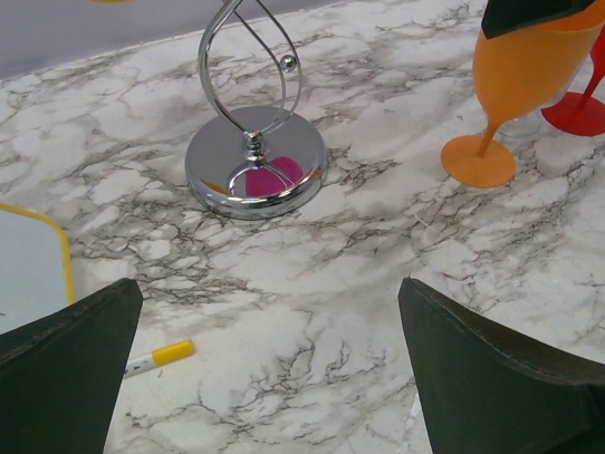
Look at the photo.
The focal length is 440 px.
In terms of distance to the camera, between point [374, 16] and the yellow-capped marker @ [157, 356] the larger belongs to point [374, 16].
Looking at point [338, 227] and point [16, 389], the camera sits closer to point [16, 389].
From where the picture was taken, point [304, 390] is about 32.5 centimetres away.
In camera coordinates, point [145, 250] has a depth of 40.1 centimetres.
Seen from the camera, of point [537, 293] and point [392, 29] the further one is point [392, 29].
